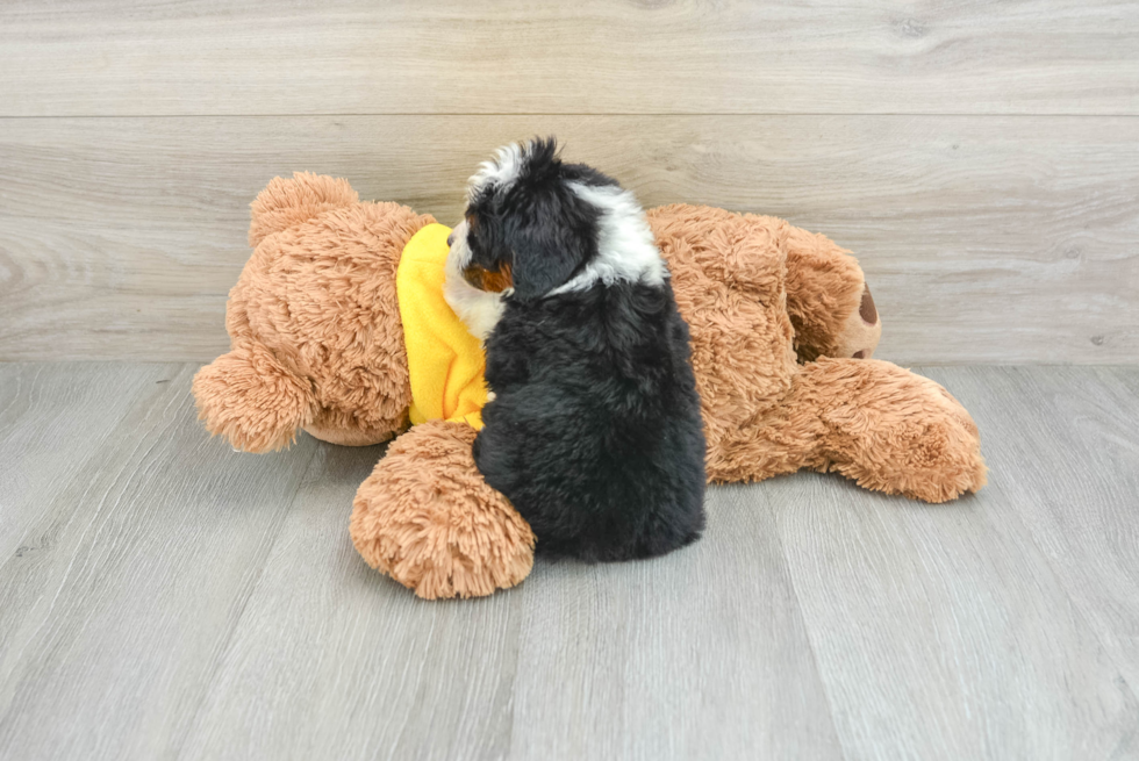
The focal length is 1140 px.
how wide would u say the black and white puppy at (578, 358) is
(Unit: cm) 12.4 centimeters.
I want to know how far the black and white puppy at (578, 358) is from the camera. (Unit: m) 0.684 meters.
